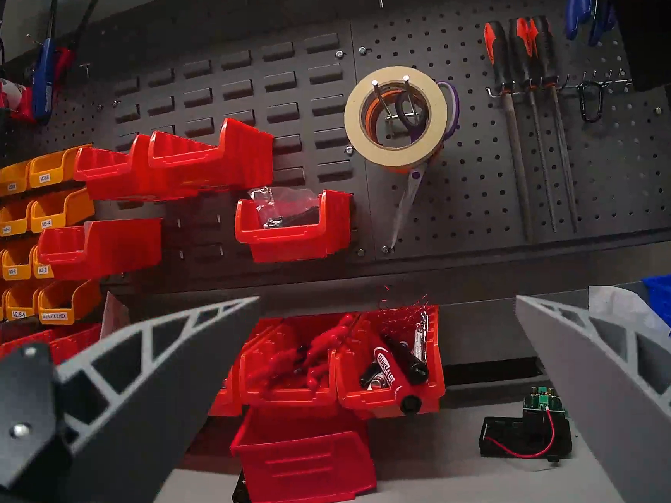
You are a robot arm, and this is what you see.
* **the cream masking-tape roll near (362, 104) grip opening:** 11.6 centimetres.
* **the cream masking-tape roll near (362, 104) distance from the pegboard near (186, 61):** 38.0 centimetres.
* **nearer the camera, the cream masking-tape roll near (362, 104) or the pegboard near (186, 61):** The cream masking-tape roll.
